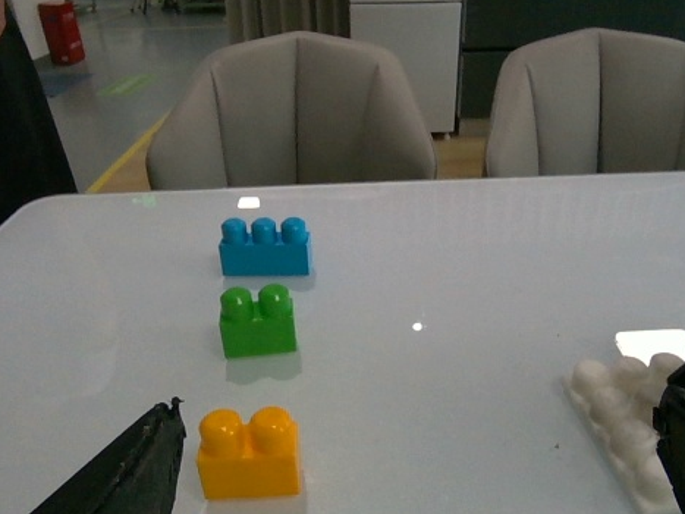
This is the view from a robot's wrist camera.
Q: What's the grasp width for the yellow block @ x=248, y=453?
A: 2.5 in
Q: the depth at the yellow block @ x=248, y=453?
A: 14.5 in
